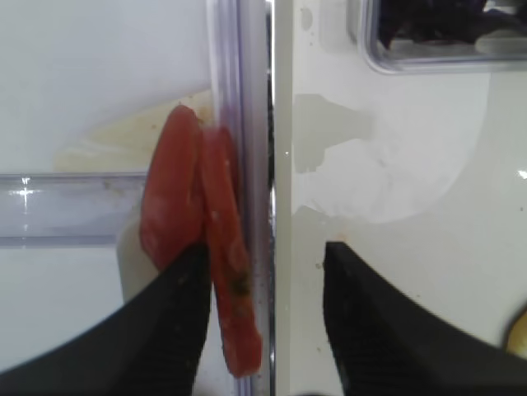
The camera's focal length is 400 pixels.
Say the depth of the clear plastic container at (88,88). About 16.6 cm
